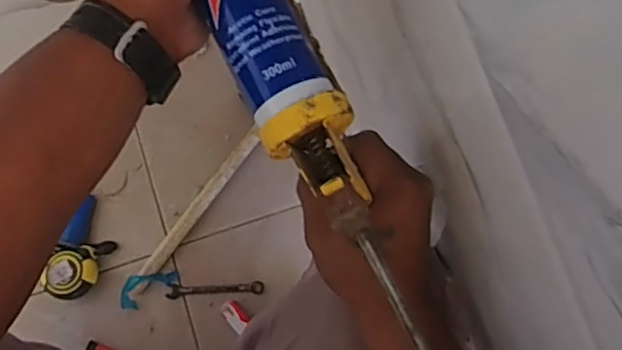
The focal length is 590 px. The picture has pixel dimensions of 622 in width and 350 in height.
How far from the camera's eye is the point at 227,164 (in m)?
0.851

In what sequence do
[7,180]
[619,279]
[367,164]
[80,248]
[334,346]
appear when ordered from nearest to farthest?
[619,279] → [7,180] → [367,164] → [334,346] → [80,248]

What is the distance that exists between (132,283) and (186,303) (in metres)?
0.081

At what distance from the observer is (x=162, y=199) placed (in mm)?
864

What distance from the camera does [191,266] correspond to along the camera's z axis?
848 mm

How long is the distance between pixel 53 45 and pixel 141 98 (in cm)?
5.4

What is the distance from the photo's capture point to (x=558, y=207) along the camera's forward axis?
0.737 feet

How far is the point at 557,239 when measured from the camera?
0.236m

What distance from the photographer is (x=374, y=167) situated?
366mm

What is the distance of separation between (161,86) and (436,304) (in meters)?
0.239

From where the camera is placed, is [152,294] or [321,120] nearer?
[321,120]

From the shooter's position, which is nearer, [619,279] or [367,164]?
[619,279]

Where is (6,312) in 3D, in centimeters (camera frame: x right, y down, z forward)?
(-15.9, 7.2, 30.8)

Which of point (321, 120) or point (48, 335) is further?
point (48, 335)

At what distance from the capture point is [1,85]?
0.297 m

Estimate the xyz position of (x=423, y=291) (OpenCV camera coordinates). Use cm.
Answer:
(7.6, 7.9, 39.6)

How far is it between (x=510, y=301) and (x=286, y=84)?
0.563ft

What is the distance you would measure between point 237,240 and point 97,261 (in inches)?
7.92

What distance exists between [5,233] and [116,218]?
59.6 centimetres

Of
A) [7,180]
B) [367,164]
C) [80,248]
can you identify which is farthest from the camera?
[80,248]

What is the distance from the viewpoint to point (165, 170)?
873 mm

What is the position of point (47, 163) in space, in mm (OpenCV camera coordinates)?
(-132, -6, 294)

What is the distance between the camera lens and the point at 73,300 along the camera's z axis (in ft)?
2.756
